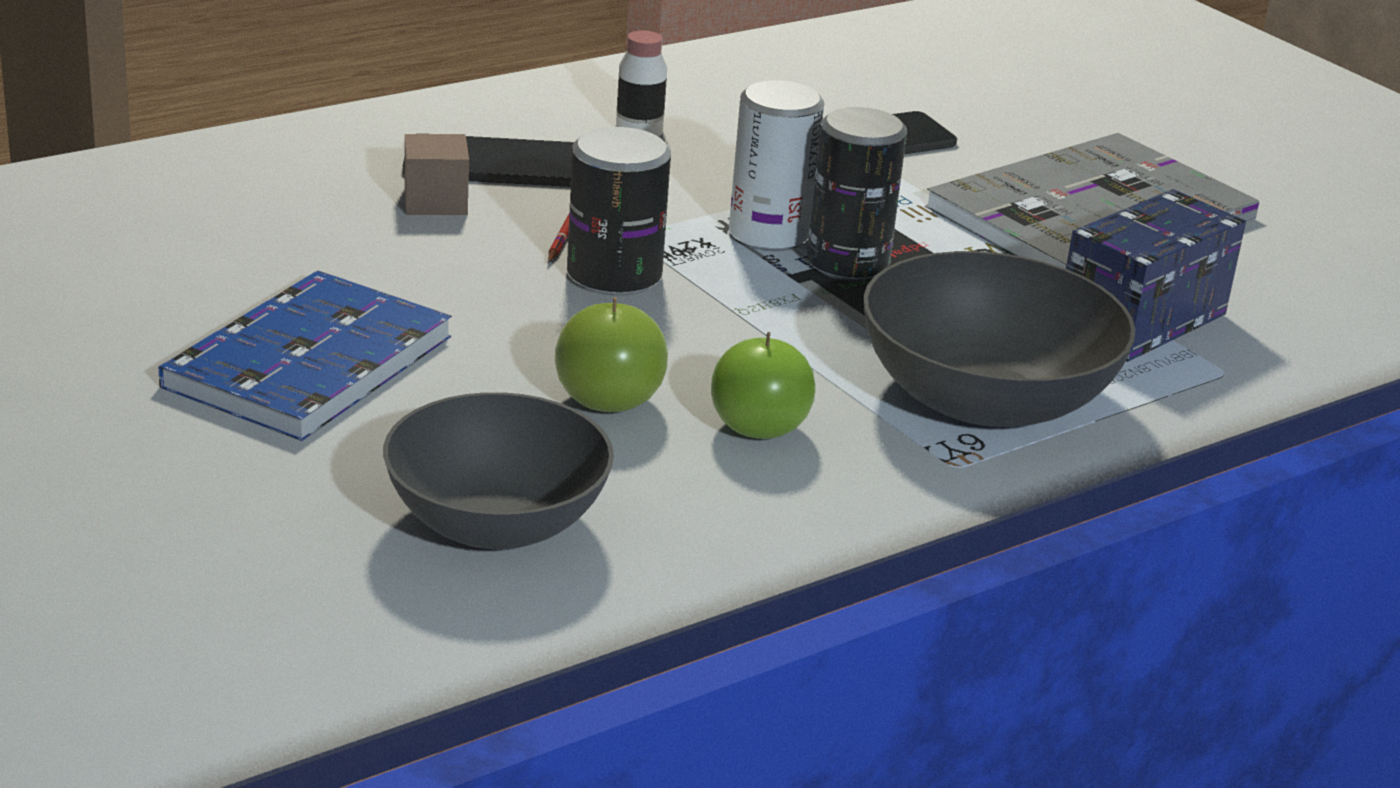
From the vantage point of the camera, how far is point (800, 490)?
144.7cm

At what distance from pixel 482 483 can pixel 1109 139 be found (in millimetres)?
787

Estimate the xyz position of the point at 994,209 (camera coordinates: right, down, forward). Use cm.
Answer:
(24.3, -15.2, 180.5)

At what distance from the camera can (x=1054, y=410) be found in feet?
4.880

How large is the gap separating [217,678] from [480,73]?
3.170 metres

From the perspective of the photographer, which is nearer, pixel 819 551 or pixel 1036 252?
pixel 819 551

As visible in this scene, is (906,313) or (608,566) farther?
(906,313)

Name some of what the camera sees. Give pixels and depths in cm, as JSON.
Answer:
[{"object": "bowl", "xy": [996, 335], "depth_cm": 162.0}, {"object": "block", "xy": [436, 174], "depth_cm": 174.3}]

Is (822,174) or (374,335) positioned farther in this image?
(822,174)

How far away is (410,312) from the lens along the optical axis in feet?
5.190

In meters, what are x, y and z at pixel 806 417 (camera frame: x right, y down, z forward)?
(0.072, 0.016, 1.490)

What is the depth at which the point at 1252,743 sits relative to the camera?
3.909 ft

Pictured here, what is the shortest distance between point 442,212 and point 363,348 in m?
0.258

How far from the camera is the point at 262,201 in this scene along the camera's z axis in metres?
1.760

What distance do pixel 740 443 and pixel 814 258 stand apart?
0.889ft

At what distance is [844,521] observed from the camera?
4.654 feet

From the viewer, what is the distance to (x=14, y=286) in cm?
160.9

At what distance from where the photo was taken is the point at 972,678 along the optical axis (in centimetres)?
101.2
